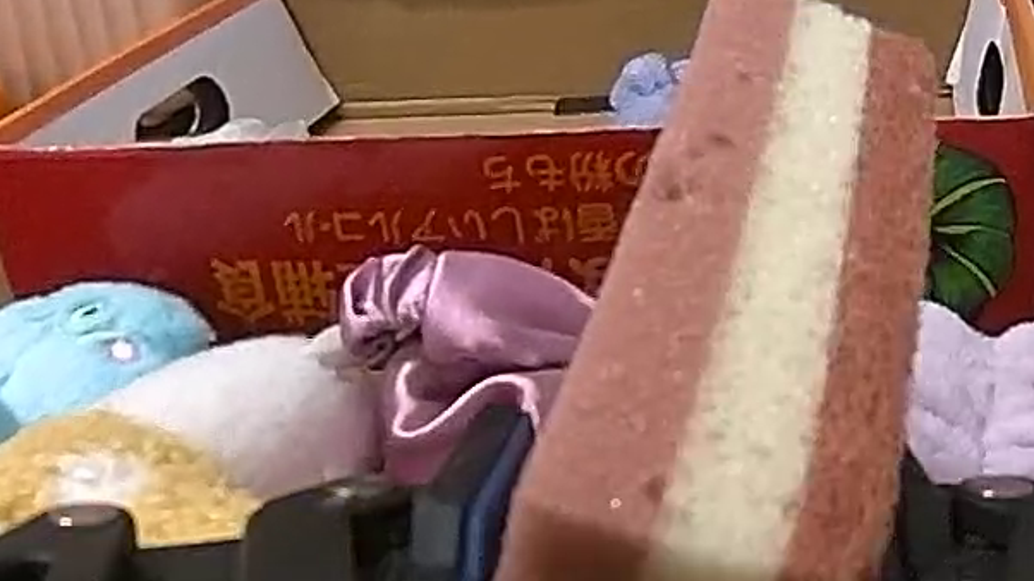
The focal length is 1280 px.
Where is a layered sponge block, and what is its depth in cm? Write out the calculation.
Pixel: (746, 368)
Edge pixels: (569, 368), (899, 451)
Span in pixels = sqrt((899 - 569)^2 + (451 - 368)^2) = 340 px
Physical span ≈ 2.8 cm
Depth = focal length * physical span / span in pixels = 1280 * 2.8 / 340 = 10.5 cm
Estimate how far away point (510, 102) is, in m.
0.575
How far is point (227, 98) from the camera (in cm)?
51.1
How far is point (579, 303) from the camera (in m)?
0.271
